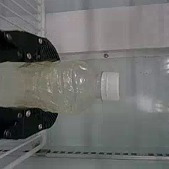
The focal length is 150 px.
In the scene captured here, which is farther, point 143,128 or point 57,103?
point 143,128

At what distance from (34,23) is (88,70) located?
227mm

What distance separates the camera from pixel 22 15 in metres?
0.337

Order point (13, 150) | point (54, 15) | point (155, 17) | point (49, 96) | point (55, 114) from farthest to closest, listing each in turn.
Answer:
point (54, 15) > point (155, 17) > point (13, 150) > point (55, 114) > point (49, 96)

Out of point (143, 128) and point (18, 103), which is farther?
point (143, 128)

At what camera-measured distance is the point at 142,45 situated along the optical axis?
0.891 ft

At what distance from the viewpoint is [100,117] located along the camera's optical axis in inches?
11.85

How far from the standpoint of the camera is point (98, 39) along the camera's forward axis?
29.4 cm

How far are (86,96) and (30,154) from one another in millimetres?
178

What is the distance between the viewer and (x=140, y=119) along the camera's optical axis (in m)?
0.279

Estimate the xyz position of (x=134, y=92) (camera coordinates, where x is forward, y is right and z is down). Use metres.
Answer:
(0.288, 0.097, 0.016)

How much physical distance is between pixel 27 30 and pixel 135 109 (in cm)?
26.8

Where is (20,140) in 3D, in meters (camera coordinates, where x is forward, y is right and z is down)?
(0.319, -0.122, 0.109)

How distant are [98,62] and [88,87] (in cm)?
16.8

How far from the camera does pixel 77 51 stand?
0.999 feet

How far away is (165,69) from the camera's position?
0.901 ft

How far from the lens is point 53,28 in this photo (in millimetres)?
318
